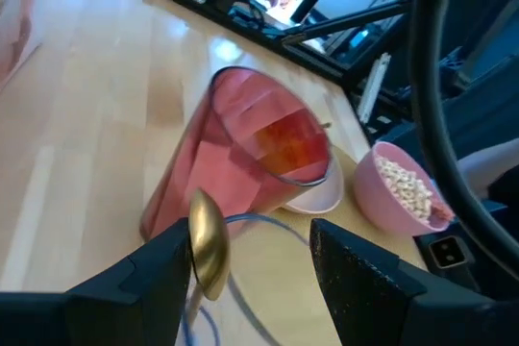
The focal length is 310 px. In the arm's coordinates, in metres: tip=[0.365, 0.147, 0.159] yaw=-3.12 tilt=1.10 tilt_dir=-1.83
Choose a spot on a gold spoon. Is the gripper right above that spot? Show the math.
Gold spoon: at (215, 262)
Where the gripper would land: (122, 333)
Gap right in the image ≈ -0.010 m, after correcting for the viewing angle (in raw pixels, the point is right of the landing spot)
Gap up in the image ≈ -0.012 m, after correcting for the viewing angle (in raw pixels, the point is above the landing spot)
Image right, in the arm's axes = (cos(yaw), sin(yaw)) = (cos(-3.12), sin(-3.12)) = (-1.000, -0.022)
Image up, in the arm's axes = (-sin(yaw), cos(yaw)) = (0.022, -1.000)
Move = gap right × image right + gap up × image up = -0.010 × (-1.000, -0.022) + (-0.012) × (0.022, -1.000) = (0.010, 0.012) m
New position = tip + move = (0.365, 0.147) + (0.010, 0.012) = (0.375, 0.159) m
Distance to move = √(0.010² + 0.012²) = 0.016 m
Lined up (within 0.02 m)? 0.016 < 0.02, so yes
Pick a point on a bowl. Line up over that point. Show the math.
Bowl: at (383, 210)
Where the gripper would land: (122, 333)
Gap right in the image ≈ 0.331 m
Gap up in the image ≈ 0.191 m
Image right, in the arm's axes = (cos(yaw), sin(yaw)) = (cos(-3.12), sin(-3.12)) = (-1.000, -0.022)
Image up, in the arm's axes = (-sin(yaw), cos(yaw)) = (0.022, -1.000)
Move = gap right × image right + gap up × image up = 0.331 × (-1.000, -0.022) + 0.191 × (0.022, -1.000) = (-0.327, -0.198) m
New position = tip + move = (0.365, 0.147) + (-0.327, -0.198) = (0.038, -0.051) m
Distance to move = √((-0.327)² + (-0.198)²) = 0.382 m
Lined up before moving (within 0.02 m)? 0.382 ≥ 0.02, so no
